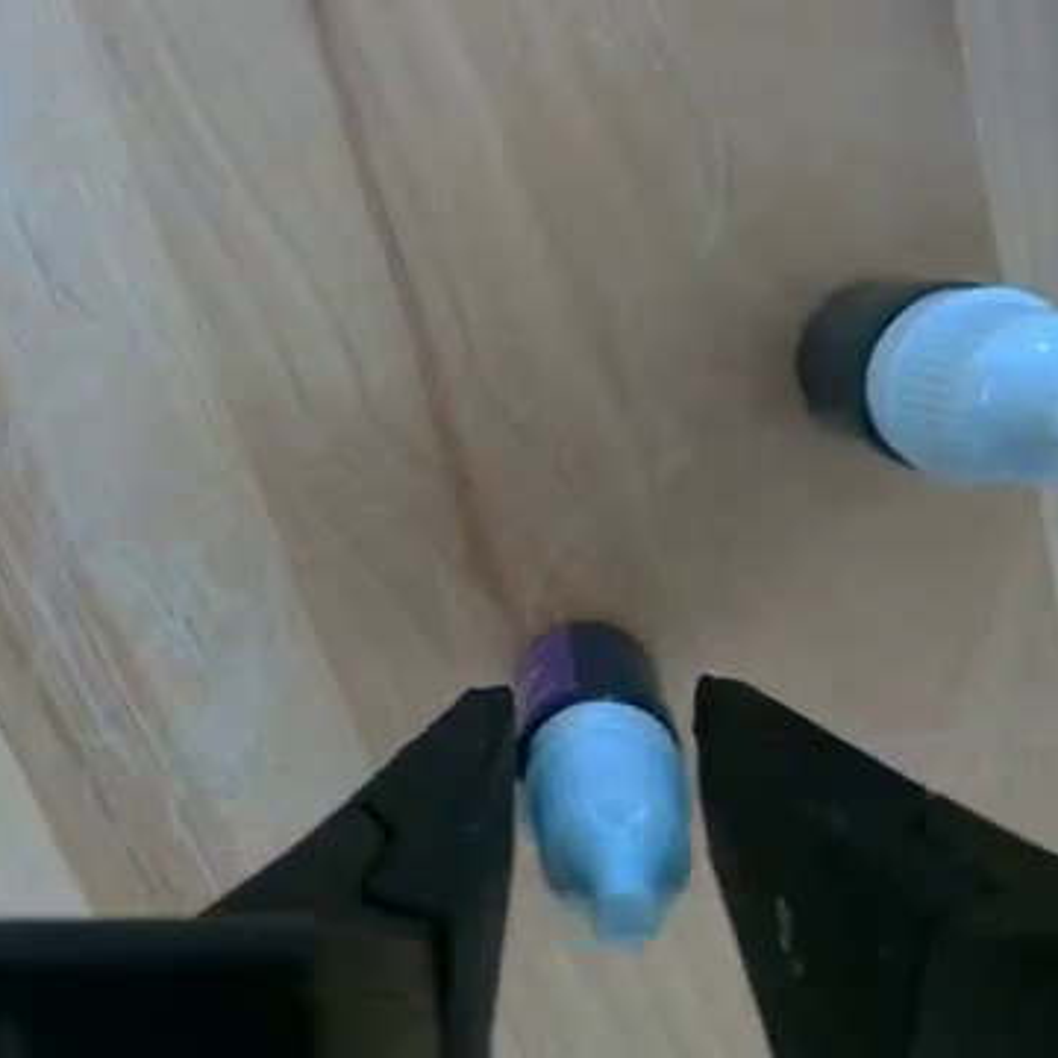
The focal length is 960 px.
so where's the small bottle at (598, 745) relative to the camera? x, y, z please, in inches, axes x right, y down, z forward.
0.3, 0.8, 3.6
